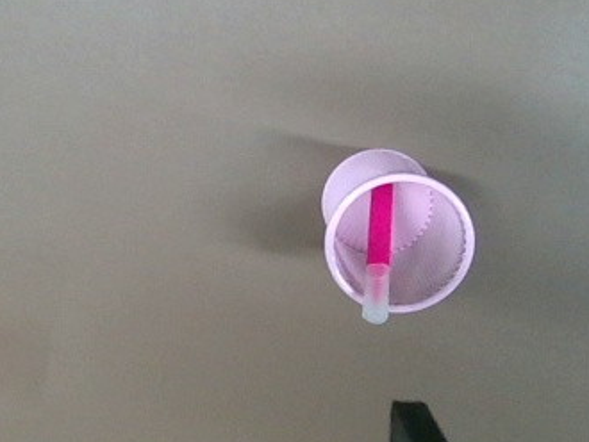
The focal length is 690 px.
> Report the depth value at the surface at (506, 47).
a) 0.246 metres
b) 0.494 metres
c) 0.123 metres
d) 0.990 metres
b) 0.494 metres
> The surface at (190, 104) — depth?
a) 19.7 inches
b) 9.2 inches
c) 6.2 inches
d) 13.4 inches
a) 19.7 inches
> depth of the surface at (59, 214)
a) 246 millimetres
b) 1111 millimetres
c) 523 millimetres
c) 523 millimetres
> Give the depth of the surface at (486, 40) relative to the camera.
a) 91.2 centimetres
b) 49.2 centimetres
b) 49.2 centimetres
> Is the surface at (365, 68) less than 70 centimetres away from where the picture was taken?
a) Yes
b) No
a) Yes
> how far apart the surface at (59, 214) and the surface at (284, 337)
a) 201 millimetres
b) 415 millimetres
a) 201 millimetres
